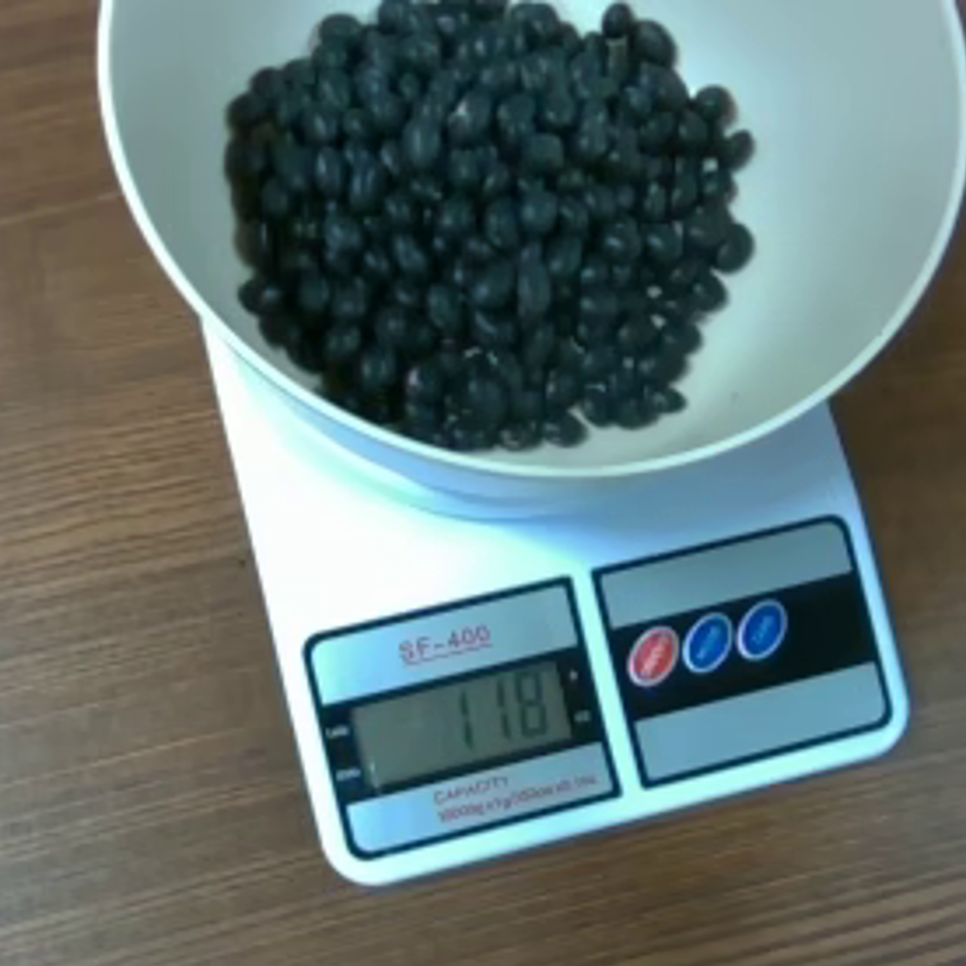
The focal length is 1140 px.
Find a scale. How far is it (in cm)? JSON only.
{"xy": [579, 670], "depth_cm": 28.0}
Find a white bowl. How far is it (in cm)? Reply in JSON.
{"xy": [841, 71], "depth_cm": 25.2}
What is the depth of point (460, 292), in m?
0.259
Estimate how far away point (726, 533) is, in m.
0.285
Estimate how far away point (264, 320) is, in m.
0.260
